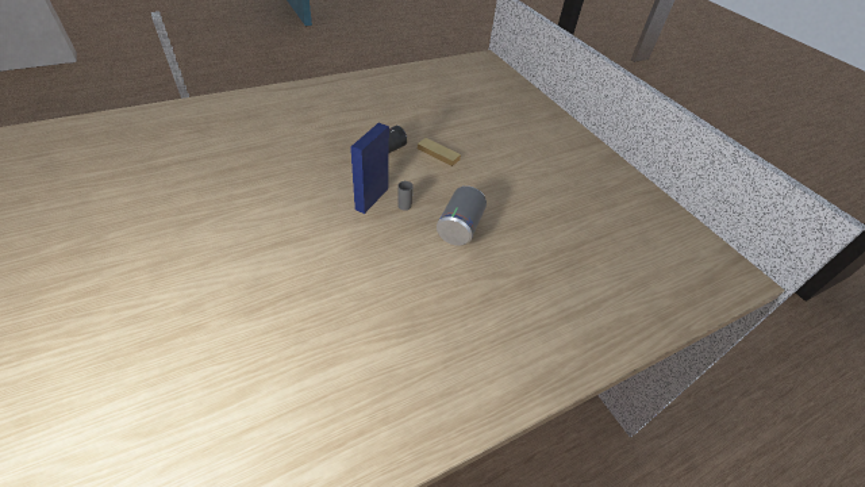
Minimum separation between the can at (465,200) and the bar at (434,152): 14.6cm
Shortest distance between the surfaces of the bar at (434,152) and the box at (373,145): 16.3cm
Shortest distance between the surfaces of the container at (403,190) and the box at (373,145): 4.2cm
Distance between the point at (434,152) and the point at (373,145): 25.7cm
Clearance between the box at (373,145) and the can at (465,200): 15.0cm
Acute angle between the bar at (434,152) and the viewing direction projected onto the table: 59 deg
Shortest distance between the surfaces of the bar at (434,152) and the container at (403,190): 16.8cm
